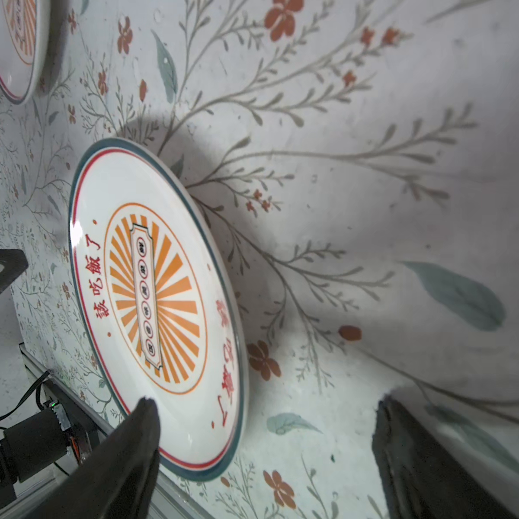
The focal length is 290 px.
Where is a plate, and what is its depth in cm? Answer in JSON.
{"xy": [157, 303], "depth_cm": 17.1}
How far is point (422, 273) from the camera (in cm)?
8.1
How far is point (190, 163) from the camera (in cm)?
13.6
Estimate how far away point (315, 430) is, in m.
0.118
